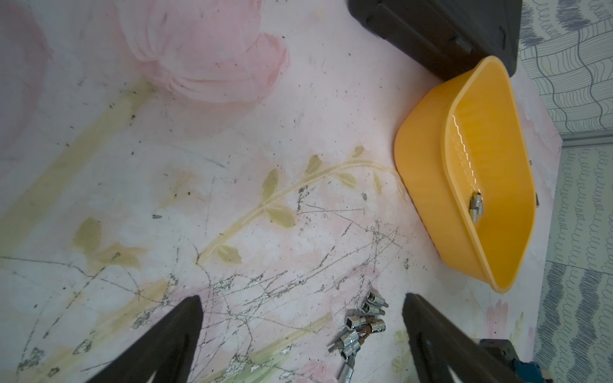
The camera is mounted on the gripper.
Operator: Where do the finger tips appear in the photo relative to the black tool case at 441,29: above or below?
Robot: below
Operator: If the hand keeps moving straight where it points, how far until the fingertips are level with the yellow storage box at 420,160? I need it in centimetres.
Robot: 13.9
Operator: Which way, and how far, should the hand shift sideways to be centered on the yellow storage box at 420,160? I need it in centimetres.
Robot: right 11.7
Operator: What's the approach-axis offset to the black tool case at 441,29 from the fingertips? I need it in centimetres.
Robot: 18.5
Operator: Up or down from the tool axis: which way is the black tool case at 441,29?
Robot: up
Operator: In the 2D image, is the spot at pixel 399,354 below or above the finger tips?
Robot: below
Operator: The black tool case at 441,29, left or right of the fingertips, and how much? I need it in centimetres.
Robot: right 13.3
